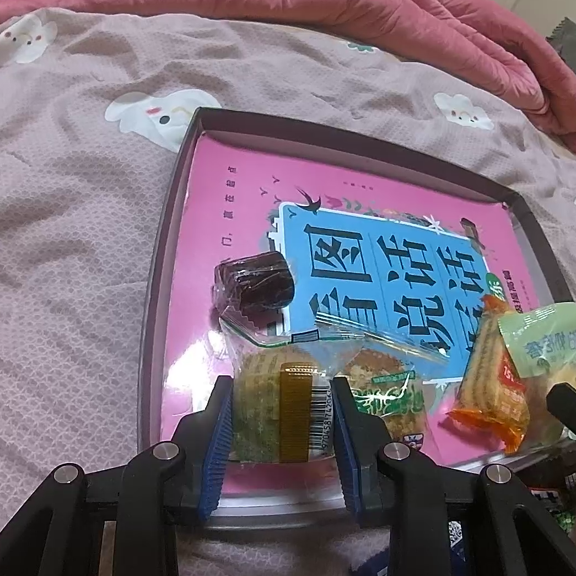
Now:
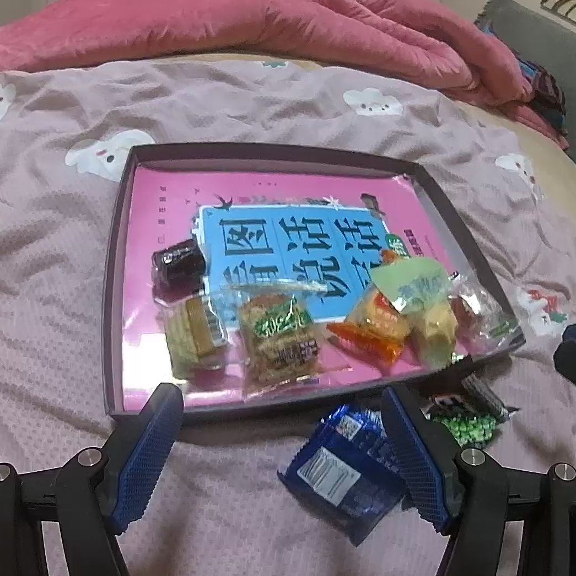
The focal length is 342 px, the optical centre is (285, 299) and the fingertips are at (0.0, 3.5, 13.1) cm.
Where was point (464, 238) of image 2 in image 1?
[559, 289]
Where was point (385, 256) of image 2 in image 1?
[487, 301]
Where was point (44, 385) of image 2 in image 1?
[45, 438]
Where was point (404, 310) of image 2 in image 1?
[525, 373]
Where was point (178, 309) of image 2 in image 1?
[260, 357]
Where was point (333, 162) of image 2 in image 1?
[433, 174]
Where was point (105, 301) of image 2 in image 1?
[146, 322]
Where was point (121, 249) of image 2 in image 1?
[171, 246]
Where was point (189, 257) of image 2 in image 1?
[274, 280]
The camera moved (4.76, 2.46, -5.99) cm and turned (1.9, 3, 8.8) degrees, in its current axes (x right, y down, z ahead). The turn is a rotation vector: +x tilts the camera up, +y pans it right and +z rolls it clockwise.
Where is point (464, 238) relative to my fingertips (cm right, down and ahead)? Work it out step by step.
Same point in image 1: (559, 289)
Lens distortion: too large to triangulate
Depth by eye: about 29.6 cm
Right of the camera: about 17.5 cm
Down from the camera: about -5.9 cm
Offset = (right, down, depth) - fingertips = (17.5, -5.9, 29.6) - (0.0, 3.5, 13.1) = (17.5, -9.4, 16.5) cm
Is that point where the fingertips would close? no
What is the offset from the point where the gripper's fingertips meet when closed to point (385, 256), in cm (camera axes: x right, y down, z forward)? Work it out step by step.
Same point in image 1: (487, 301)
Lens distortion: too large to triangulate
Depth by eye: about 26.4 cm
Right of the camera: about 8.0 cm
Down from the camera: about -3.4 cm
Offset = (right, down, depth) - fingertips = (8.0, -3.4, 26.4) - (0.0, 3.5, 13.1) = (8.0, -6.9, 13.3) cm
Is that point where the fingertips would close? no
